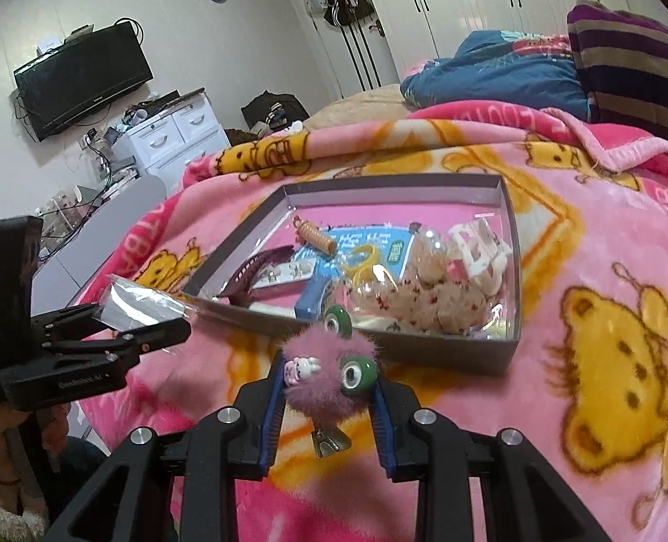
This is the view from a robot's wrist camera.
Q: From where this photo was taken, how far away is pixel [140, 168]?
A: 114.7 cm
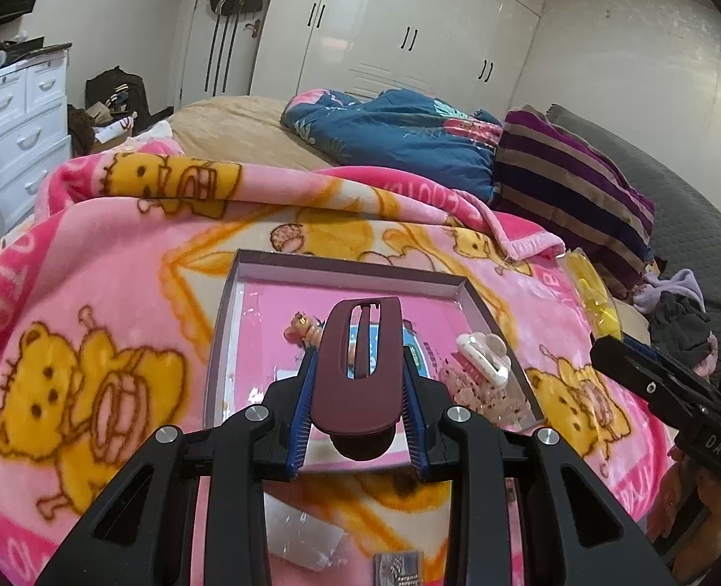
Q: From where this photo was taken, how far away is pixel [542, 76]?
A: 187.4 cm
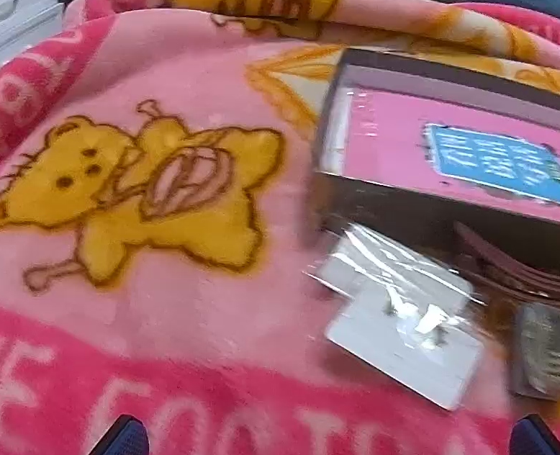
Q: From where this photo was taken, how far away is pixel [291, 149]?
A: 33.0 cm
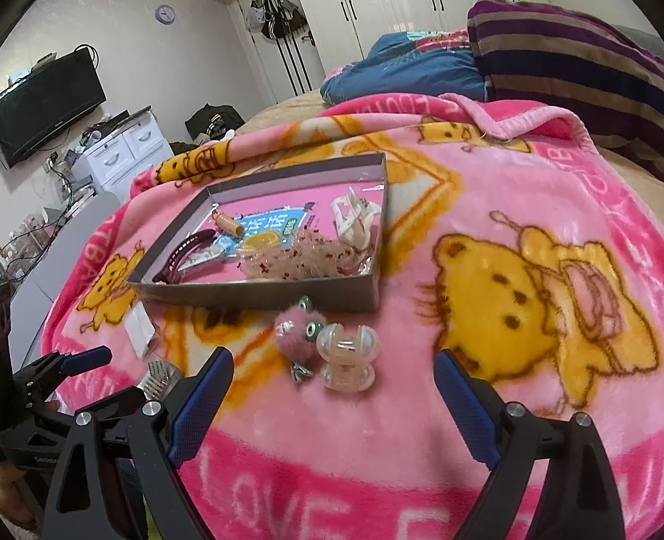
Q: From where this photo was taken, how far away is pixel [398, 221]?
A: 28.5 cm
